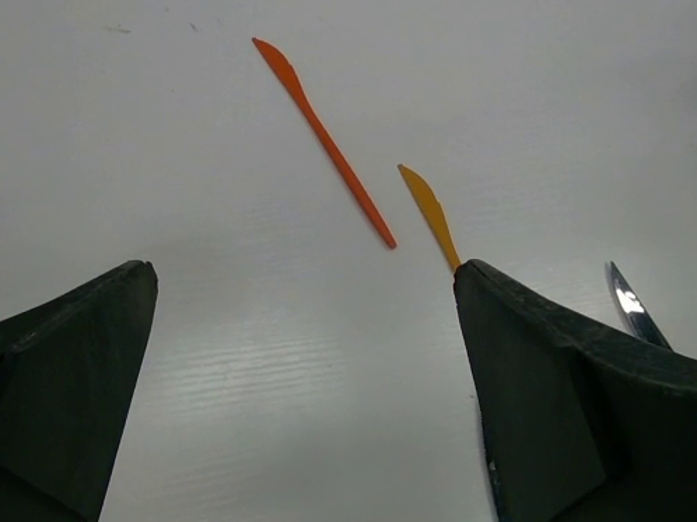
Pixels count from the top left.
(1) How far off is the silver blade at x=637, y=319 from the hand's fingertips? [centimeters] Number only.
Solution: 29.3
